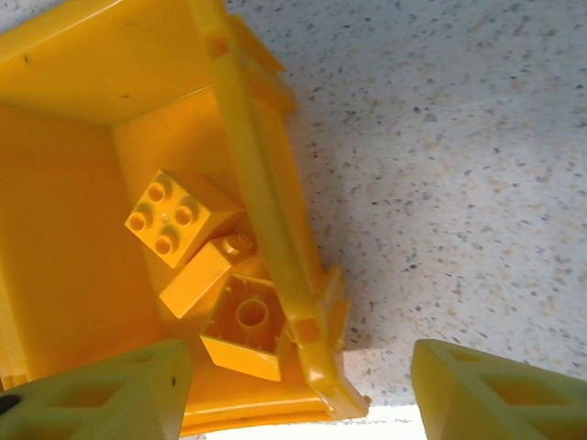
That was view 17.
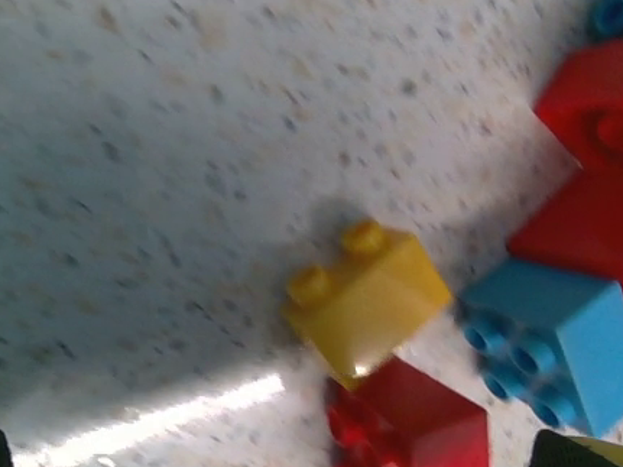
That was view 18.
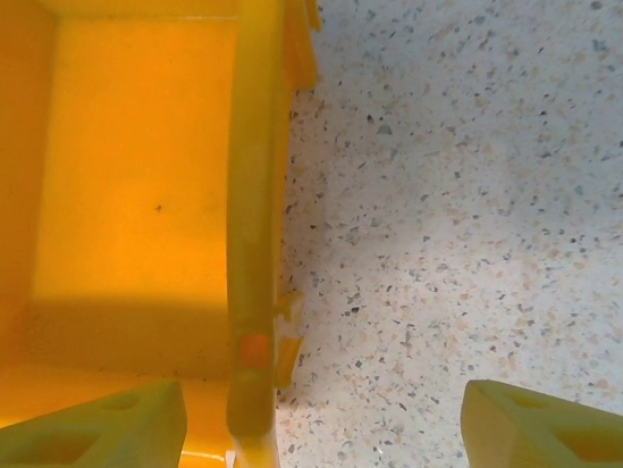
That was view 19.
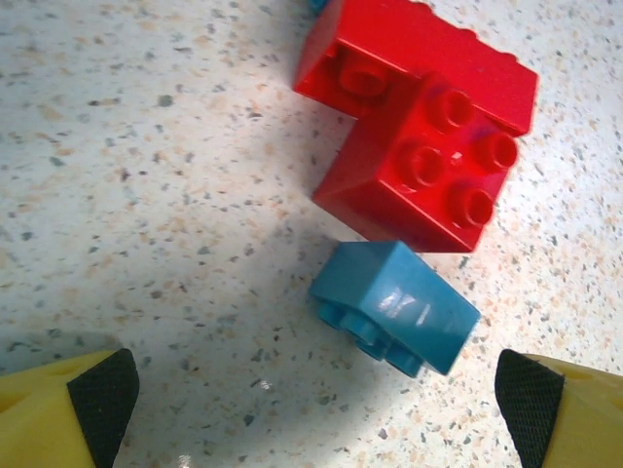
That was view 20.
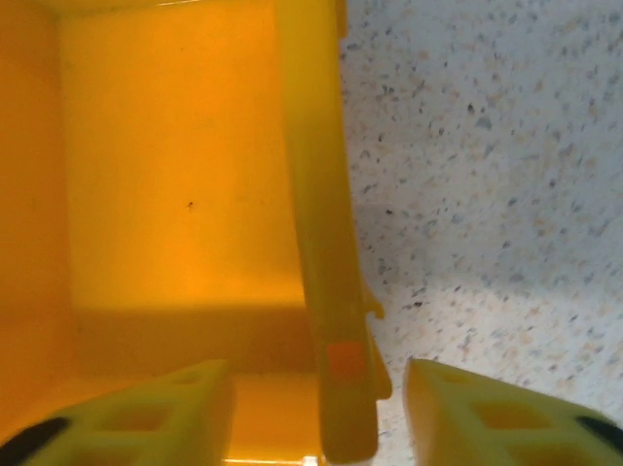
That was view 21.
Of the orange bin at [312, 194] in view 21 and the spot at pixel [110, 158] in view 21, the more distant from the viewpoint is the spot at pixel [110, 158] in view 21.
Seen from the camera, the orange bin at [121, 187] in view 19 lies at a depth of 178 millimetres.
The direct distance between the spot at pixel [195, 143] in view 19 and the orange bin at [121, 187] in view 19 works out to 35 millimetres.
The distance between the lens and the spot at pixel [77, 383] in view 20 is 73 millimetres.
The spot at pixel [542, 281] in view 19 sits 161 millimetres from the camera.
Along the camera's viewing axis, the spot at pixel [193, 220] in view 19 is 174 millimetres out.
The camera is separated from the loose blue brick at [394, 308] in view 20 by 89 millimetres.
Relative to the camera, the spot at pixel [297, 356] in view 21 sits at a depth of 142 millimetres.
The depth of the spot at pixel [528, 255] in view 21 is 135 millimetres.
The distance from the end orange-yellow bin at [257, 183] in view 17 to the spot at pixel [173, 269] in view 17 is 117 millimetres.
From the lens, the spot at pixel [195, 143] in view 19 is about 175 millimetres away.
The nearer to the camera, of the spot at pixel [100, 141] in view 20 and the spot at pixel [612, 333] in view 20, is the spot at pixel [100, 141] in view 20.
